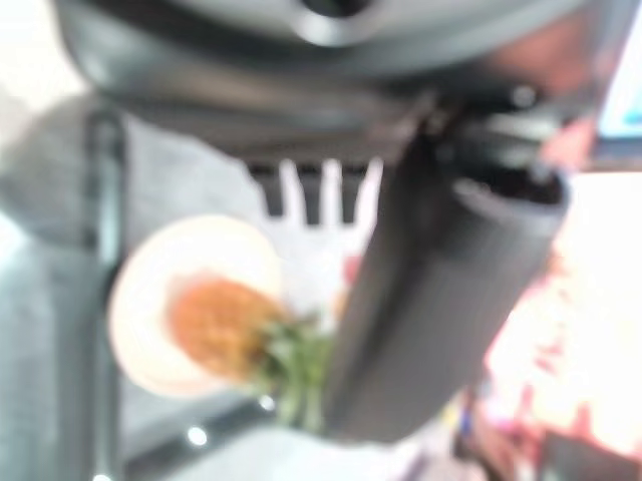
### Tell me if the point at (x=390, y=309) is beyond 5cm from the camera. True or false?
True.

